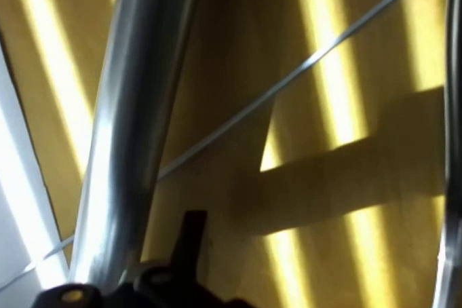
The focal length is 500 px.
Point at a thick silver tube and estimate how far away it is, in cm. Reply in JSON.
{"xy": [138, 87], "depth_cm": 13.5}
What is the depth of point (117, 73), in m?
0.134
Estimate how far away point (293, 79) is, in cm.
15.6
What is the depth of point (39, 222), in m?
0.176
